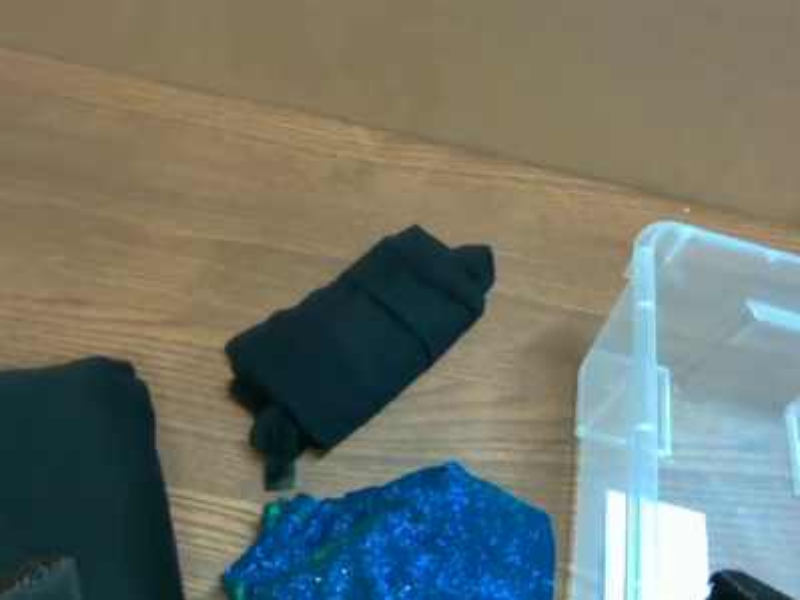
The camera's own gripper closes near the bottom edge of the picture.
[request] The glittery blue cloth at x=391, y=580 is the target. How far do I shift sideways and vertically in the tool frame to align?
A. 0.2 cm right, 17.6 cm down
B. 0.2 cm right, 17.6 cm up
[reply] A.
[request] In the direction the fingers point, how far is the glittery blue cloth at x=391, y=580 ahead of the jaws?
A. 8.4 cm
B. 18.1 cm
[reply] B.
